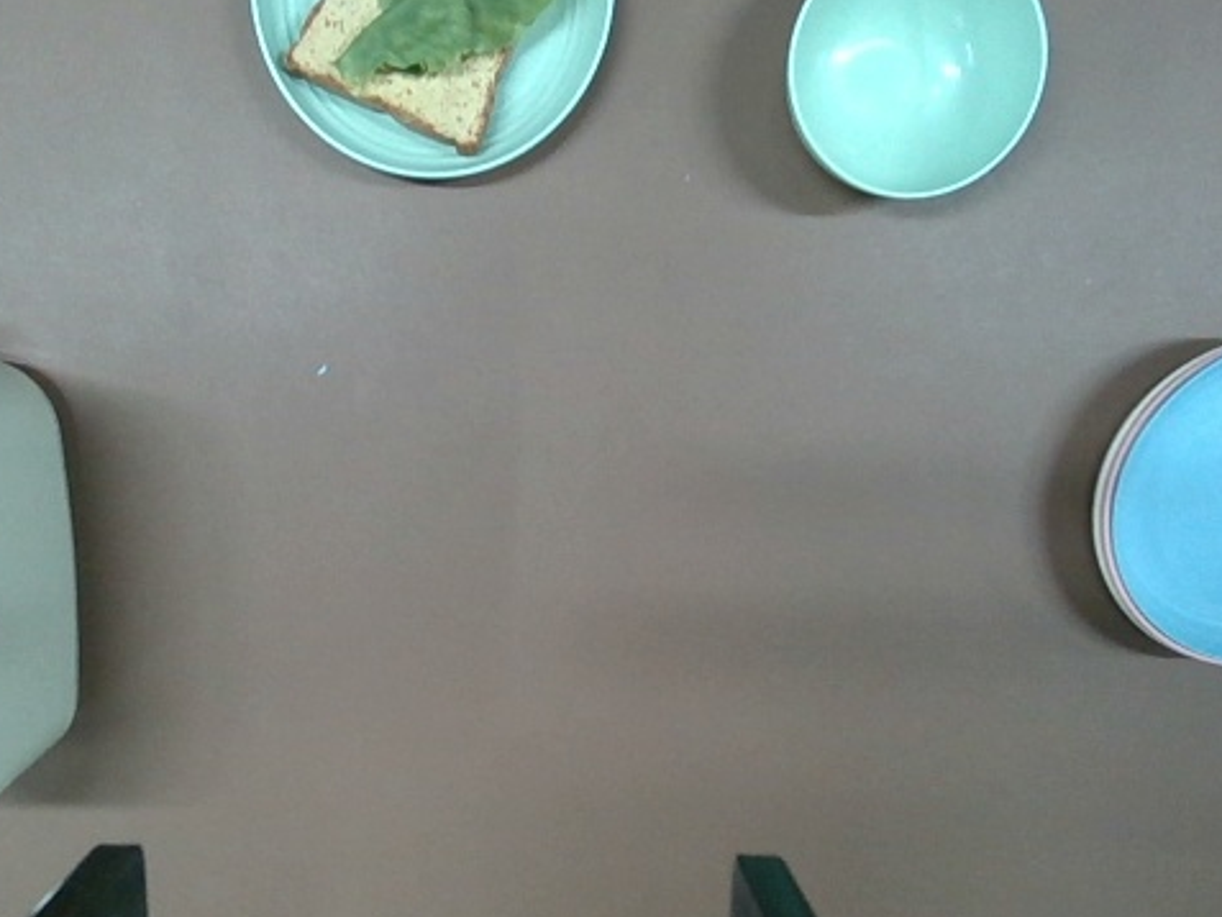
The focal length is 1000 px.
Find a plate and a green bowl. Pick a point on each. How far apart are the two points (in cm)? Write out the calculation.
Plate: at (1202, 508), depth ~ 58.8 cm
Green bowl: at (918, 42), depth ~ 54.5 cm
Difference across the image ~ 31.9 cm
Depth difference = 58.8 - 54.5 = 4.3 cm
Distance = sqrt(difference across the image**2 + depth difference**2) = sqrt(31.9**2 + 4.3**2) = 32.2 cm
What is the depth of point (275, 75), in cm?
54.5
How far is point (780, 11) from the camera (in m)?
0.556
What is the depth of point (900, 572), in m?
0.614
